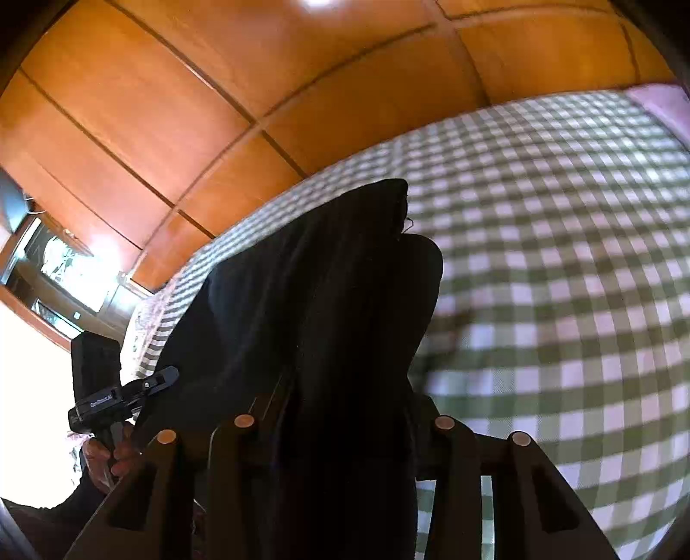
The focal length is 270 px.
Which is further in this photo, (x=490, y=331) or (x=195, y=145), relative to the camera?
(x=195, y=145)

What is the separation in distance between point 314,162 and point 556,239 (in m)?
0.462

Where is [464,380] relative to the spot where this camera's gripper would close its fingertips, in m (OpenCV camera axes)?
(0.075, 0.016, 0.021)

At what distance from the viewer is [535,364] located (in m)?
0.127

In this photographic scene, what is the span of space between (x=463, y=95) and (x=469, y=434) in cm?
48.3

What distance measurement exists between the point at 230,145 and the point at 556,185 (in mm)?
568

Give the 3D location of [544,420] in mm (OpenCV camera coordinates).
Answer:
(115, 70, 107)

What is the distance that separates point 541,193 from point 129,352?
1291 millimetres

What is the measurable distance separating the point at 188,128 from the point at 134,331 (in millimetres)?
921

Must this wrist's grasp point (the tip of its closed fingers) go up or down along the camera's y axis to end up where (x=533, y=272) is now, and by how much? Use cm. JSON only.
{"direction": "up", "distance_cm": 5.5}

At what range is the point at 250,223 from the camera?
0.544 meters

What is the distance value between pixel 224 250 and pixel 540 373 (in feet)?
2.006

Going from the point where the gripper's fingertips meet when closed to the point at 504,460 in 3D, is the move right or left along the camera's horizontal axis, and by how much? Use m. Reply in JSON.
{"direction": "right", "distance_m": 0.050}

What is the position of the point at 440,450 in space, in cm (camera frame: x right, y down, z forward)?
(3.0, 4.7, 6.8)

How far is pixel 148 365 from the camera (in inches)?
22.58

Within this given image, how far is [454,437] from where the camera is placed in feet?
0.223

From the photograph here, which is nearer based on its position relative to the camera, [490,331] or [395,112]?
[490,331]

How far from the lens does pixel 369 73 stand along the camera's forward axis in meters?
0.315

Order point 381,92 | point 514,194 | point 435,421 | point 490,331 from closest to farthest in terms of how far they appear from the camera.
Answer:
point 435,421 < point 490,331 < point 514,194 < point 381,92

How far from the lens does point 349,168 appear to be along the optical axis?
0.400 meters

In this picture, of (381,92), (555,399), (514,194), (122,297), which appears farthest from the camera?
(122,297)

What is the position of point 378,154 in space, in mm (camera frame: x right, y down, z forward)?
(57, -227, 375)

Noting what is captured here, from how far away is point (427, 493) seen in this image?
0.378 ft

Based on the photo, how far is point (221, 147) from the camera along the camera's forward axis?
465 mm

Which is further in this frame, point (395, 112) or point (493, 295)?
point (395, 112)

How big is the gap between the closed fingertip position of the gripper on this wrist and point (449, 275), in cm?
12.1

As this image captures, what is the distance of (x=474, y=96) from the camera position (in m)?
0.310
